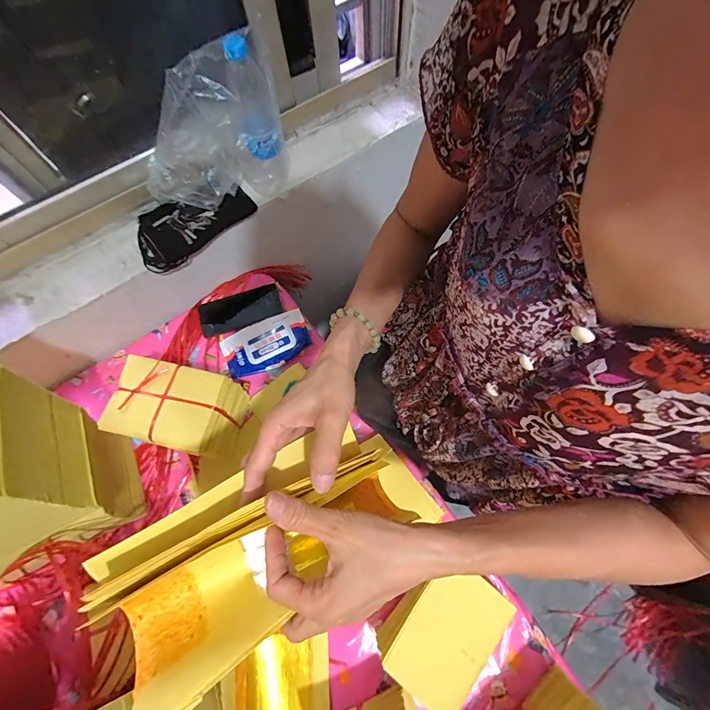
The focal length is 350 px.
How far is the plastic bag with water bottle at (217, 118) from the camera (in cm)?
56.1
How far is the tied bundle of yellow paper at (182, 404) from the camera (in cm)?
57.9
